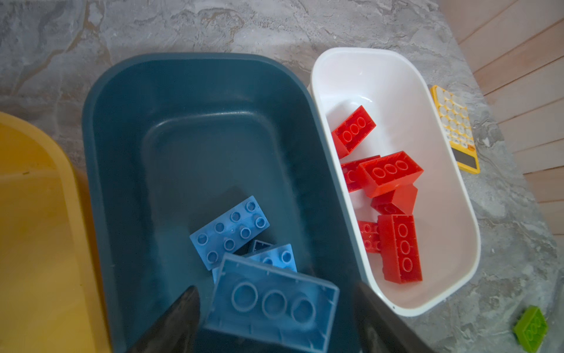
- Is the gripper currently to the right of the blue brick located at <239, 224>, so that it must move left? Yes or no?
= Yes
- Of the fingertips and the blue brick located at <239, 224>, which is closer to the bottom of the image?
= The fingertips
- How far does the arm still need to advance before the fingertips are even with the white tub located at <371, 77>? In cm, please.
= 22
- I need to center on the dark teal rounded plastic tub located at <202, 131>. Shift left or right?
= left
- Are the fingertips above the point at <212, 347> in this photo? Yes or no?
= Yes
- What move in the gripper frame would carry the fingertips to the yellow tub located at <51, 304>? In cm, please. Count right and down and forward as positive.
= -16, 5, 3
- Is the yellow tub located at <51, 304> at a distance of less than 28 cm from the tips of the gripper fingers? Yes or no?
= Yes
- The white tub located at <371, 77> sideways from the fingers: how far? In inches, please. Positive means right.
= 5
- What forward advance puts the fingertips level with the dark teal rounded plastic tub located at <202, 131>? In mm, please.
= 141
